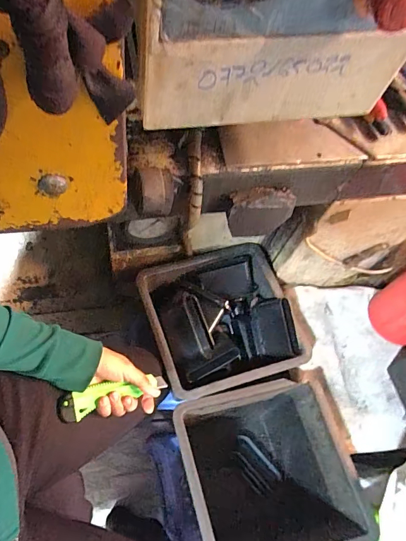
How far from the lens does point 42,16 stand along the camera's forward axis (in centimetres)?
17.6

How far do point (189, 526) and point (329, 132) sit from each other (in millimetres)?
897

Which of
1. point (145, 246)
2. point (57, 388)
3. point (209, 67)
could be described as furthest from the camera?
point (145, 246)

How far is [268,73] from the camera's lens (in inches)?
13.76

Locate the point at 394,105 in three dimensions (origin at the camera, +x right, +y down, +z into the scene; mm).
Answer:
(226, -199, 543)

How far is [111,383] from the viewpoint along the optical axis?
1.666ft

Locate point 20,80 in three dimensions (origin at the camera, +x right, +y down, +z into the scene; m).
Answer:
(-0.137, -0.135, 0.263)

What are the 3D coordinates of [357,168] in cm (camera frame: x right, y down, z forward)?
(18.4, -12.1, 53.3)

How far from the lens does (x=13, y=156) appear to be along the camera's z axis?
316 millimetres

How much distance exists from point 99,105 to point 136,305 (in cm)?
66.0

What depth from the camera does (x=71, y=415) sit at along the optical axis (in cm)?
47.4

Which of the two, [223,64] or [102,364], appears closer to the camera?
[223,64]

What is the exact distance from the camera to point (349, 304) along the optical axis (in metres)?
0.823

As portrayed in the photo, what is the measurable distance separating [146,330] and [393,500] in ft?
1.919

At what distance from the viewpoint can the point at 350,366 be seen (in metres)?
0.769

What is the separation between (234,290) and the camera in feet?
2.473

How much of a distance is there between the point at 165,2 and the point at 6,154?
0.172m

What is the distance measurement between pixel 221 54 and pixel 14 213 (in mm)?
252

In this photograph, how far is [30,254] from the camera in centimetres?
84.5

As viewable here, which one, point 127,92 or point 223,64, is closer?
point 127,92

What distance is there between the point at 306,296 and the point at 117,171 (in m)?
0.557

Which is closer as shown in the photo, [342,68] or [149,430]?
[342,68]

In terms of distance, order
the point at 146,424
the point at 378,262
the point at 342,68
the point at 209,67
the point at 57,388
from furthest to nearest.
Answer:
the point at 146,424 > the point at 378,262 > the point at 57,388 > the point at 342,68 > the point at 209,67
